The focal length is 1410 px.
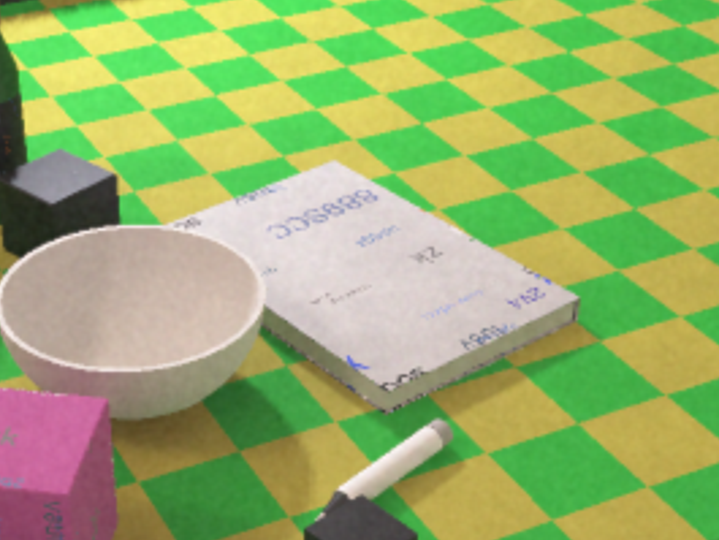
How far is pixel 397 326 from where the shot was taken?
0.757 meters

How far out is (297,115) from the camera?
1.006m

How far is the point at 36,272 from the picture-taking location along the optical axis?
0.735 m

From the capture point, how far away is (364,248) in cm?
82.5

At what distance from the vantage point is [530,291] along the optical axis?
79.2 cm

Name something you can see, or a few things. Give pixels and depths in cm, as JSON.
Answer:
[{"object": "bowl", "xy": [131, 316], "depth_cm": 76.3}, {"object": "marker", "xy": [392, 465], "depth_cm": 66.3}]

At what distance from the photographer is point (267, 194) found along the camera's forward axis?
87.6 centimetres

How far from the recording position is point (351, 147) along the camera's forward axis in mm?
966

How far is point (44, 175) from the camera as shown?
81.4 cm
